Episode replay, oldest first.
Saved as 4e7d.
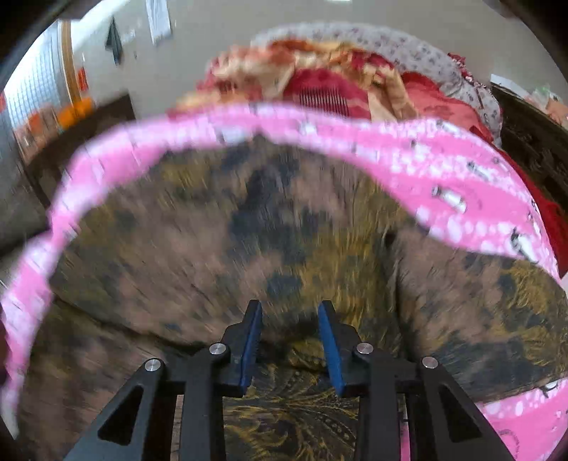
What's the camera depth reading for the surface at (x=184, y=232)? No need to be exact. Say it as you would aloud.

Seven inches

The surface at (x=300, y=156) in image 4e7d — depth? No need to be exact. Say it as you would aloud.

Eight inches

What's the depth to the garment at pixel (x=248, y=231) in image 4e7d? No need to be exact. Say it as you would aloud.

Seven inches

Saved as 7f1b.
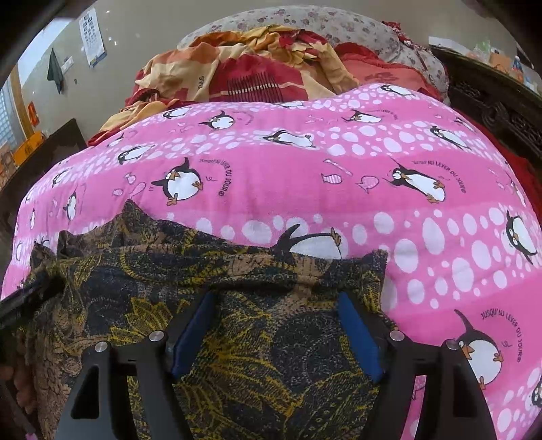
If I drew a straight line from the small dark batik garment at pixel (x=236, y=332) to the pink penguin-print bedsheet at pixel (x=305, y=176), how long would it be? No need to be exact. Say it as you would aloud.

Four inches

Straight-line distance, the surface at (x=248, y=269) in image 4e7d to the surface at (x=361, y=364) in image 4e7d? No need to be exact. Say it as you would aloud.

Four inches

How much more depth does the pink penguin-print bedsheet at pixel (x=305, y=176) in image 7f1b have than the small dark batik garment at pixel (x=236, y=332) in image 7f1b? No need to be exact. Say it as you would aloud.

Two inches

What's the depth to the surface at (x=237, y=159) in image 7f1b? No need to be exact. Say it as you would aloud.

Six inches

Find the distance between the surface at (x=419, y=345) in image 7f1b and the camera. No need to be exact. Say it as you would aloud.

Two inches

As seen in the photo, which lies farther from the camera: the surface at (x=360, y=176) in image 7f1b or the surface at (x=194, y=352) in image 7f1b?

The surface at (x=360, y=176) in image 7f1b

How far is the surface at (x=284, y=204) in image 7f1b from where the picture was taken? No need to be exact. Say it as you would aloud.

Five inches

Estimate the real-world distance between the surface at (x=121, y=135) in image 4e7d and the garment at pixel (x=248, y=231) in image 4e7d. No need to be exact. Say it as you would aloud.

Seventeen inches

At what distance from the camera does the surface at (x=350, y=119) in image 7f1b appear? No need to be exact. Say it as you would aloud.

Eight inches

